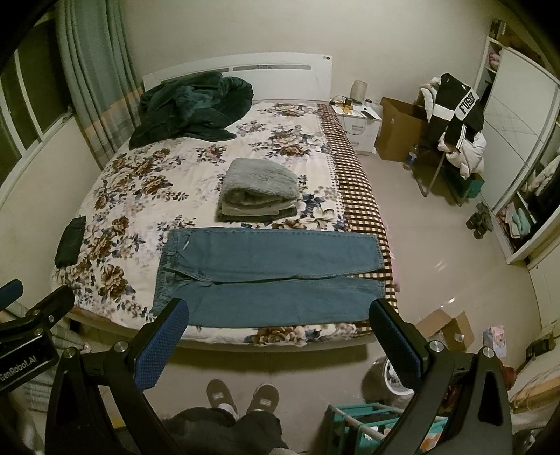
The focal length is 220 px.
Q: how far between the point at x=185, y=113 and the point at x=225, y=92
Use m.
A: 0.457
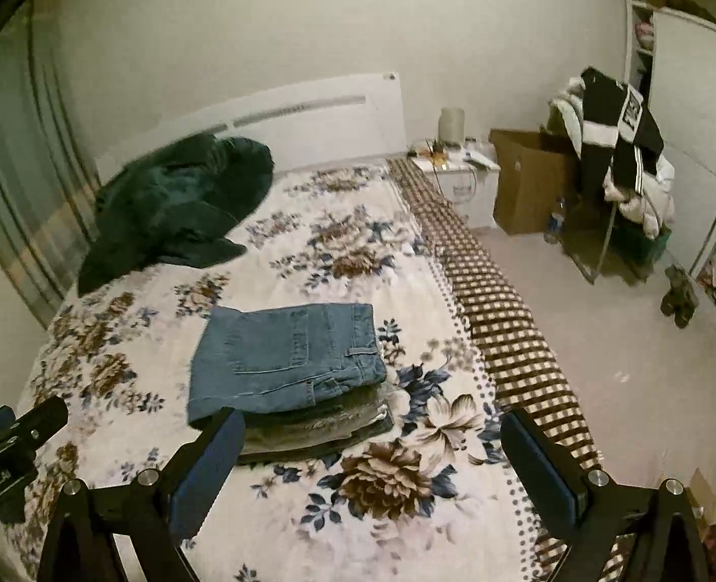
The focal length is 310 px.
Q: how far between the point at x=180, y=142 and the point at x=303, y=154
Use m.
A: 0.652
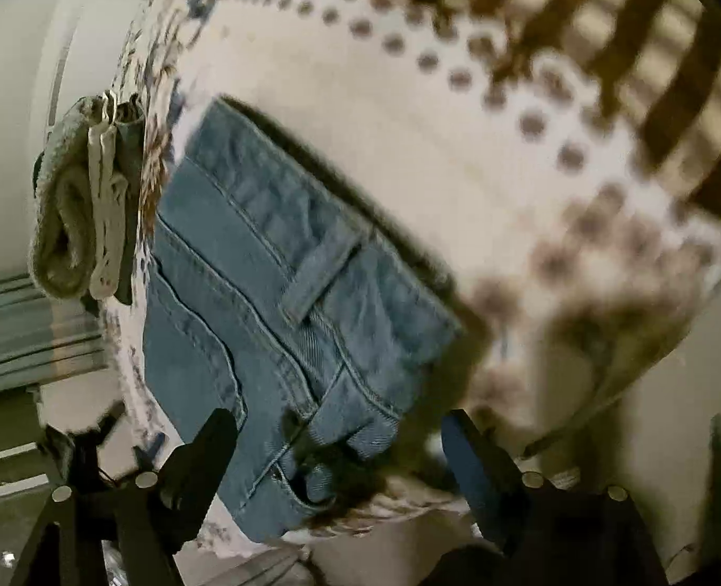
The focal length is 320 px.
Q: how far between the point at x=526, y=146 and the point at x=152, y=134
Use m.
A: 0.427
